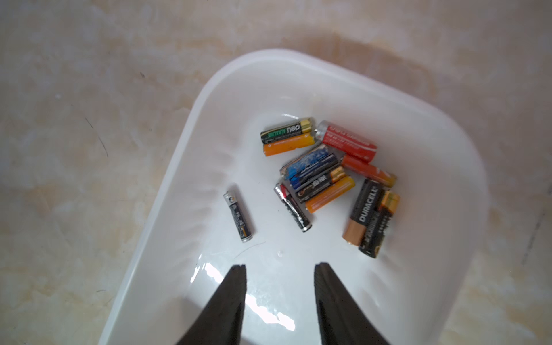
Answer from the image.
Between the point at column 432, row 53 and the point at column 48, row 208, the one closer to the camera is the point at column 432, row 53.
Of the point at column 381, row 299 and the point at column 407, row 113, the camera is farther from the point at column 381, row 299.
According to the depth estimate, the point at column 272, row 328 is 169 mm from the camera.
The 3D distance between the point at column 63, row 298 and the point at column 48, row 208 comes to 89 mm.
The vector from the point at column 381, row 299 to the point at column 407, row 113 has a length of 140 mm.
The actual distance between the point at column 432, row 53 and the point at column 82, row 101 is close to 344 mm.
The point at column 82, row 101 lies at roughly 206 mm from the camera.
